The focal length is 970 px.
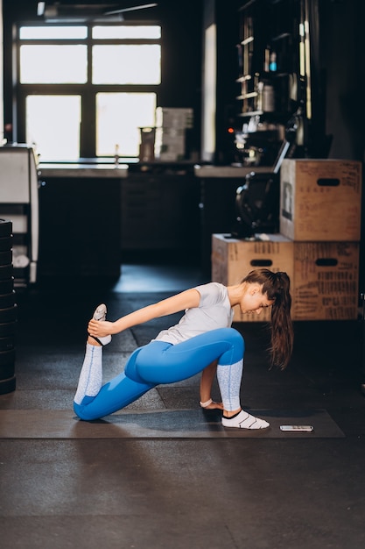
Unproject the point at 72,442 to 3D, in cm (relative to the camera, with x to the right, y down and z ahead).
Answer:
(-45, 69, 399)

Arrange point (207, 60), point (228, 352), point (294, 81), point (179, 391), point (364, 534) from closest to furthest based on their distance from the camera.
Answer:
point (364, 534) < point (228, 352) < point (179, 391) < point (294, 81) < point (207, 60)

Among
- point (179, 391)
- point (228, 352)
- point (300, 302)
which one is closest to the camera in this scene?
point (228, 352)

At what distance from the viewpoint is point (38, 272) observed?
8.94m

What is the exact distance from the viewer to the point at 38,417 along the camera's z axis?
4.35 m

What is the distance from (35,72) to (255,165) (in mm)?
5718

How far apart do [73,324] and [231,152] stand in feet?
18.6

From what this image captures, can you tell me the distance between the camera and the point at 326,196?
6.88 meters

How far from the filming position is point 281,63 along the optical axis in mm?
10023

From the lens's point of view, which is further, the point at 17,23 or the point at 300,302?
the point at 17,23

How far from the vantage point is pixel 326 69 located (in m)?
8.25

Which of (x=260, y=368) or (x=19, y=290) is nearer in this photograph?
(x=260, y=368)

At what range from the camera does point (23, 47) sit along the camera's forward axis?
14438 millimetres

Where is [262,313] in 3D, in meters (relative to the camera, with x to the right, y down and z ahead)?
(0.57, 0.28, 6.95)

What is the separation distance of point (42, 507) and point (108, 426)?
0.97 metres

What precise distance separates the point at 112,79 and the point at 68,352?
9200 millimetres

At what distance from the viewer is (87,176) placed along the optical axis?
29.7 ft

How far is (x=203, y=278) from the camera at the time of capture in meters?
9.16

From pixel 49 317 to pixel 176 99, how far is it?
761 cm

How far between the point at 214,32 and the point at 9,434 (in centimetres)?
905

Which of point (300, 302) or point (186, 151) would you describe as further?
point (186, 151)

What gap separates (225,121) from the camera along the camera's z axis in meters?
11.8

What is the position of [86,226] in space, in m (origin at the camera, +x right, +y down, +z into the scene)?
(-0.91, -0.45, 9.19)
